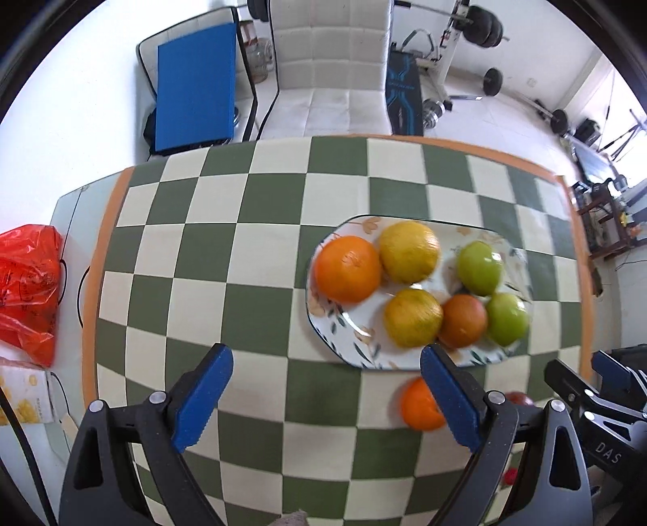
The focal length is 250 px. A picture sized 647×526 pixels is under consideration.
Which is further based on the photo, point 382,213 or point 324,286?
point 382,213

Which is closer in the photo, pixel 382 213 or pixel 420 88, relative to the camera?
pixel 382 213

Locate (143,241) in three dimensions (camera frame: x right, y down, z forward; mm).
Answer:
(-263, -48, 287)

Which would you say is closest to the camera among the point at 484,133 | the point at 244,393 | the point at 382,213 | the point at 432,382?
the point at 432,382

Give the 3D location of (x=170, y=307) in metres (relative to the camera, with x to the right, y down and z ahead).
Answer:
(-0.194, 0.041, 0.265)

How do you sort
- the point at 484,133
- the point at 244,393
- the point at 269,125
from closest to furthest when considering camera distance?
the point at 244,393
the point at 269,125
the point at 484,133

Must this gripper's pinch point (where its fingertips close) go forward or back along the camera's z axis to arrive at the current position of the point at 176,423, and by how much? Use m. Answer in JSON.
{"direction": "back", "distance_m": 0.071}

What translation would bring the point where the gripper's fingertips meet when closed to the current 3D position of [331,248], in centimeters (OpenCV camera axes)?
(0.6, -5.8, 8.7)

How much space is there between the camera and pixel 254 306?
264mm

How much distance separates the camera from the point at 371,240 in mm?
265

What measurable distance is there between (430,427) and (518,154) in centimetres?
187.6

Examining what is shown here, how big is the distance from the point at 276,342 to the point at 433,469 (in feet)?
0.830

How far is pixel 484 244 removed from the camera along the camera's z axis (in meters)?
0.222

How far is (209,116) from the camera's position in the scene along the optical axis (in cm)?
60.5

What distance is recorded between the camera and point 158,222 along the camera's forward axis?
293mm

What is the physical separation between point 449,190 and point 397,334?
0.710ft

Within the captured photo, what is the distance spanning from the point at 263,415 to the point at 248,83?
995mm

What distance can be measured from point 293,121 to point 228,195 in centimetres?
55.8

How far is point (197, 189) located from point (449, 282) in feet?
1.148

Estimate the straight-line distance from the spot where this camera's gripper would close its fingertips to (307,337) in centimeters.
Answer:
13.1

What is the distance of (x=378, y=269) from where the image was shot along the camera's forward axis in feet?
0.729

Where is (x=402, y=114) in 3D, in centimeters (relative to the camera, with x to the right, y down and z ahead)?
(40.7, -84.2, 106.1)

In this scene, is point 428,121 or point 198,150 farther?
point 428,121

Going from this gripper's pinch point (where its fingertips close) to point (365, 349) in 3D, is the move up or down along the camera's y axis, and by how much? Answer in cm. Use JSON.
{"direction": "down", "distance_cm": 3.9}

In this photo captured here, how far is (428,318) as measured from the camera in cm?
19.8

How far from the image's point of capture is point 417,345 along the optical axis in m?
0.207

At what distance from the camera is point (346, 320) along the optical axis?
250 millimetres
